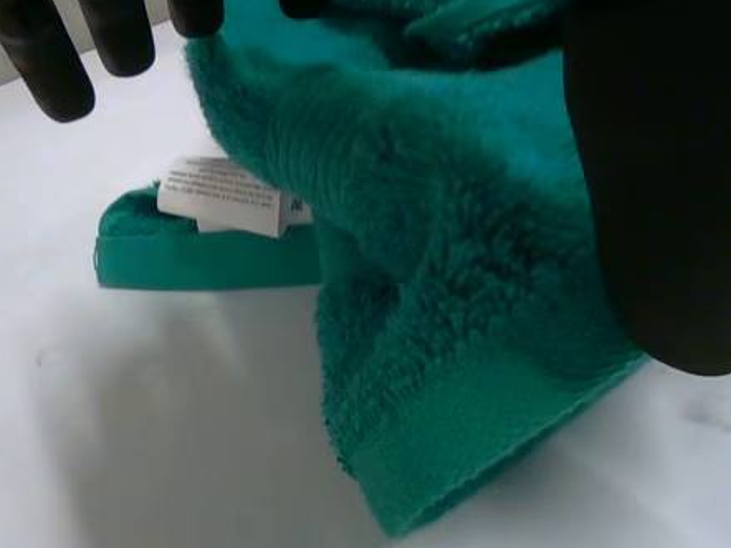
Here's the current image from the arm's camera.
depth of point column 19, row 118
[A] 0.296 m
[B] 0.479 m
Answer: B
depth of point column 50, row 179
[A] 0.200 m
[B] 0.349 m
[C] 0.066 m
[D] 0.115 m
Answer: B
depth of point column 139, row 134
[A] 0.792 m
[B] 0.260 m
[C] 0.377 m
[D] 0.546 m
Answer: C
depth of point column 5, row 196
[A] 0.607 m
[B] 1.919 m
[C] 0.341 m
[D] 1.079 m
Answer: C
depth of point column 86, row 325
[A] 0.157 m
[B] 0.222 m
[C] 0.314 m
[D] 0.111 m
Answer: B
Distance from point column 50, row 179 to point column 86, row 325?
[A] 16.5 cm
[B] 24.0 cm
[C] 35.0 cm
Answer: A
